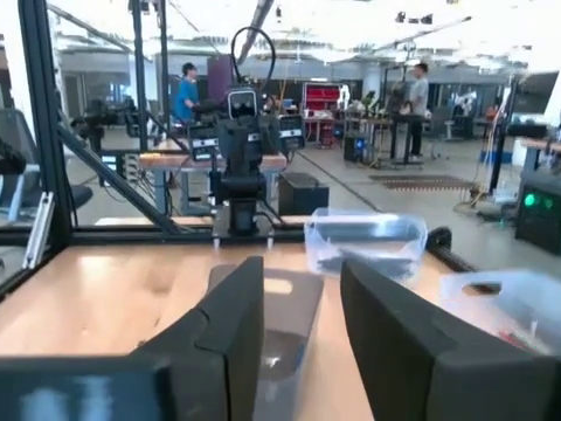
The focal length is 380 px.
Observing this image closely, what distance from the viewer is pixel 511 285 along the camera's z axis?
472mm

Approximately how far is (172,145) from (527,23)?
517.1 centimetres

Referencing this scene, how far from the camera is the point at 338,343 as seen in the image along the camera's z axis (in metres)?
0.46

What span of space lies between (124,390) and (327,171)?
514.3 cm

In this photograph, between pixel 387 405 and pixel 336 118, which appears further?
pixel 336 118

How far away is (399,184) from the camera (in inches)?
190.85

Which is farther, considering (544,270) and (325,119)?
(325,119)

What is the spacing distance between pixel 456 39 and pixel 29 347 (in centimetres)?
593.1

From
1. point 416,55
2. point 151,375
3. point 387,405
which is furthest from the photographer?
point 416,55

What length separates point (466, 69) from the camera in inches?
205.17

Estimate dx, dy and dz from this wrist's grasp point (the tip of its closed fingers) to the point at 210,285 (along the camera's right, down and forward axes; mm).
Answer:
(-91, 71, 338)

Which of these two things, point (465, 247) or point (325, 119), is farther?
point (325, 119)

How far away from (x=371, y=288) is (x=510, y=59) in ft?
20.54

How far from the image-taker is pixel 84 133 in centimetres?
187.8

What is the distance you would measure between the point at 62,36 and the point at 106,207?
9.101ft

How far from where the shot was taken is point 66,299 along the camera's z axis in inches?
21.00

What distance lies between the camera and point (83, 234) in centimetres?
74.9

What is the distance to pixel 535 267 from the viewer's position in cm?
278.4

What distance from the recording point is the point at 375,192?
448.6cm

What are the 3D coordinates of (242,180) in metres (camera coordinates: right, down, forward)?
(-0.075, -0.058, 0.742)

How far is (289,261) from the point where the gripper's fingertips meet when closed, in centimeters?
58.6

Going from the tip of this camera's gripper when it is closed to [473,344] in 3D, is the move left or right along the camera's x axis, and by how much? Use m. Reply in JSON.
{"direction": "right", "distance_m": 0.022}

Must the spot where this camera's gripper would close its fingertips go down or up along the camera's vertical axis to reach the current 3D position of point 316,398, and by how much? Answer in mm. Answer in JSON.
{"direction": "down", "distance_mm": 164}

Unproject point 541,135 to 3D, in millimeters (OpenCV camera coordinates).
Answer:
(2317, -670, 3382)

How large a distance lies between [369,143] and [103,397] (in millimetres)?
5697

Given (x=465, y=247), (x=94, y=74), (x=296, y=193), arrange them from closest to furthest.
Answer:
(x=296, y=193), (x=465, y=247), (x=94, y=74)

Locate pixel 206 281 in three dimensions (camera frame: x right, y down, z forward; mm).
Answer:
(-119, 113, 608)
